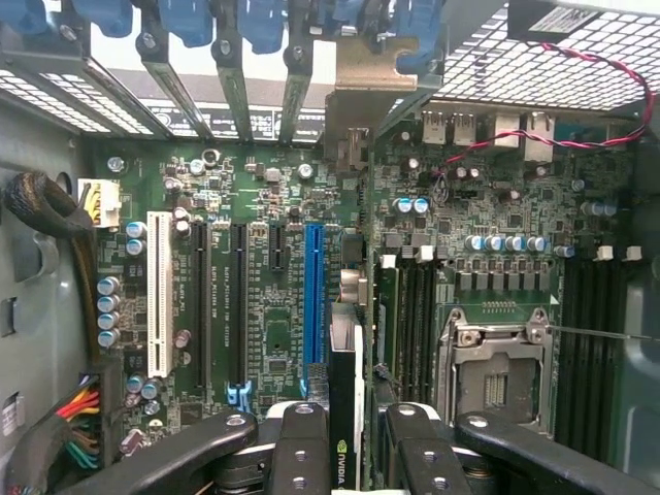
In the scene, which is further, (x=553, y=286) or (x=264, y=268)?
(x=553, y=286)

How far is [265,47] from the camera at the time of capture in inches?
4.33

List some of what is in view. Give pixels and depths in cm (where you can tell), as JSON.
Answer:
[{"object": "gpu", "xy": [345, 396]}, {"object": "motherboard", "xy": [259, 310], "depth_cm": 22.9}]

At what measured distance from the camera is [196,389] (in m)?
0.22

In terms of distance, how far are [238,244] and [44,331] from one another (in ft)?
0.32

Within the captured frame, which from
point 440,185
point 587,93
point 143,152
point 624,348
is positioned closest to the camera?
point 587,93

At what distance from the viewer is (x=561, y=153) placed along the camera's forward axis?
249 millimetres

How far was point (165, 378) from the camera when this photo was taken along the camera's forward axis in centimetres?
22.3

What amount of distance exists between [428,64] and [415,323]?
0.15 metres

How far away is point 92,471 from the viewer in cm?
19.9

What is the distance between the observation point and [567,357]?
258 mm

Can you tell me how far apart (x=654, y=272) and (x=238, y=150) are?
0.853ft

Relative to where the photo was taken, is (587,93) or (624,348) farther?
(624,348)

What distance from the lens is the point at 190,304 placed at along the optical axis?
22.2 cm

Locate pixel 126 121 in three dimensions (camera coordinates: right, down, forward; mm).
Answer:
(-90, -58, 179)

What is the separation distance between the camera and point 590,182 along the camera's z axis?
0.833 feet

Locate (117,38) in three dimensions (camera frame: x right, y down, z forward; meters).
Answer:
(-0.057, -0.058, 0.109)

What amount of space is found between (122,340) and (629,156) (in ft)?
1.07
